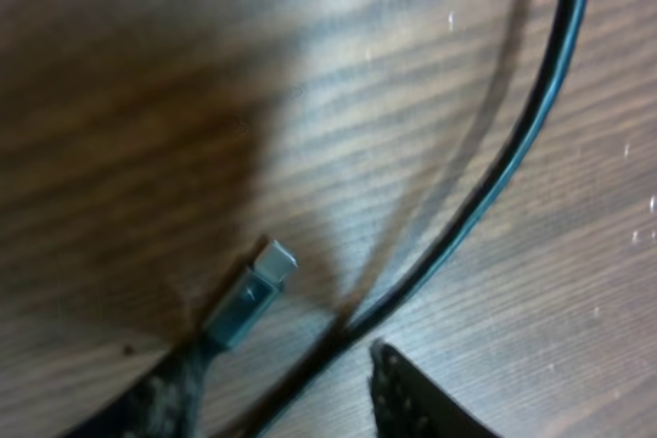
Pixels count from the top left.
**Question:** how far left right up down to get on the grey connector
A rough figure will do.
**Answer:** 7mm to the left / 15mm up

**Question:** If we only count the gripper's forward direction, how far is the grey connector from the fingertips? A rough figure will do.
**Answer:** 9mm

